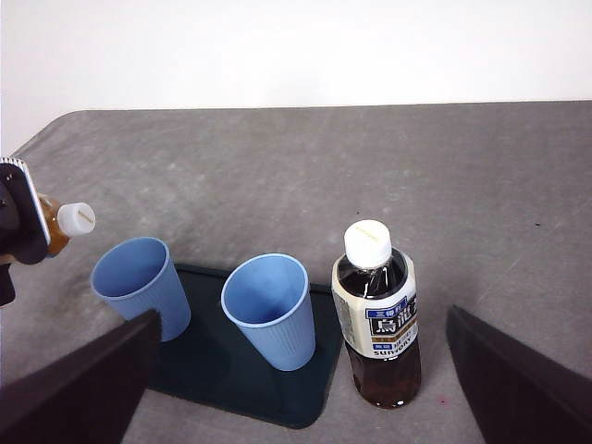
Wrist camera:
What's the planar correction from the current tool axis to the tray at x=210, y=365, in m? 0.101 to the left and 0.240 down
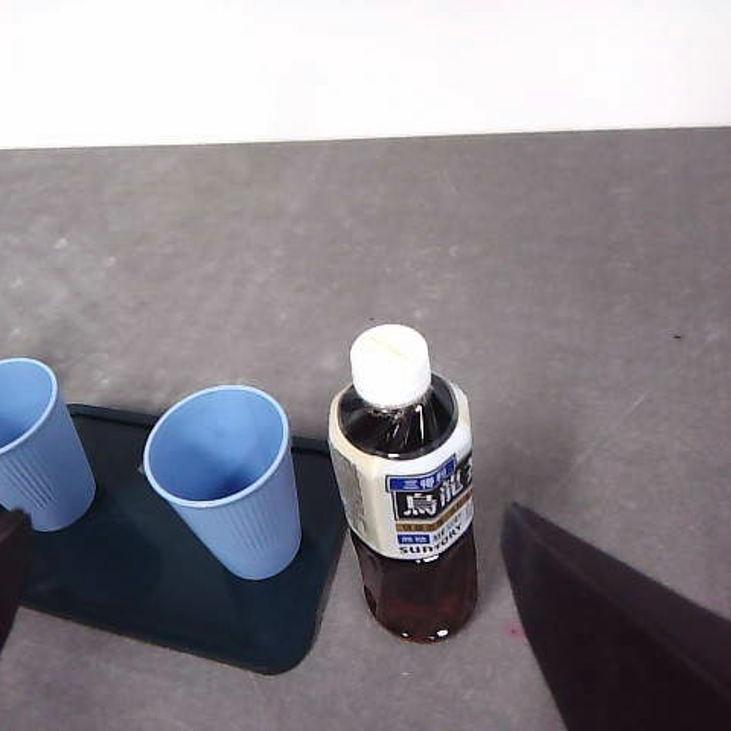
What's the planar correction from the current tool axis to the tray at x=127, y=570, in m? 0.092 to the left and 0.220 down
